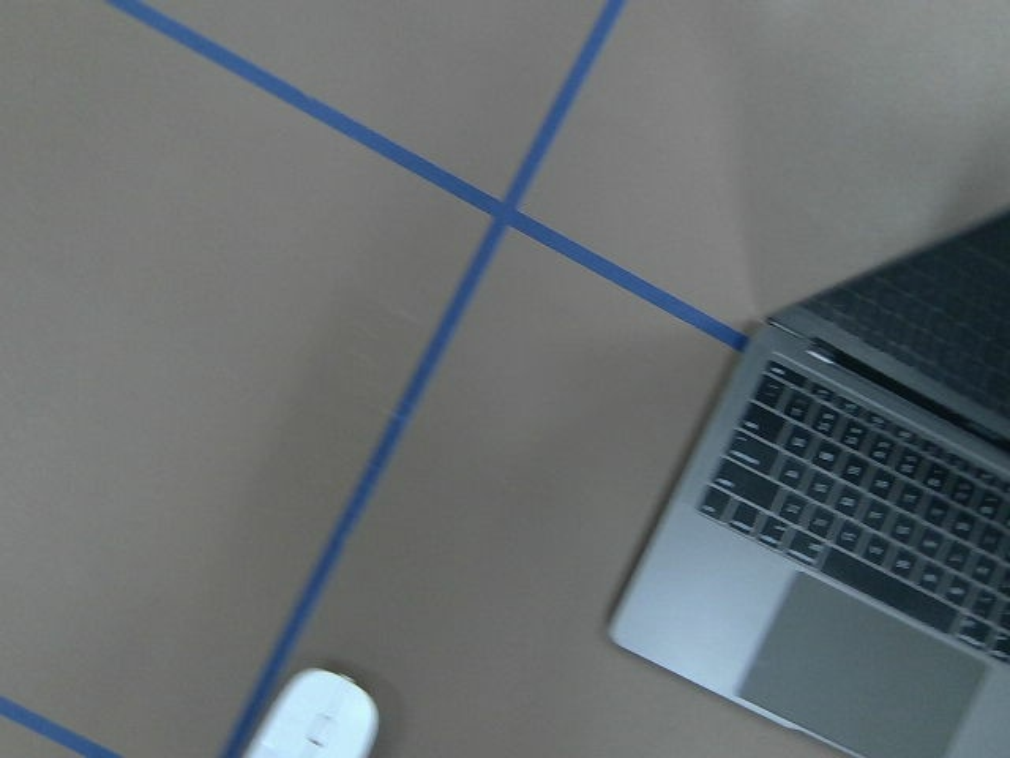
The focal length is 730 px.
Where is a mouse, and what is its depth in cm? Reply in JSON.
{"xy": [321, 717], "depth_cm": 41.0}
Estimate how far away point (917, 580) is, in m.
0.447
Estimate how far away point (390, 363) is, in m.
0.437
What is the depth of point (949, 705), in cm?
45.0
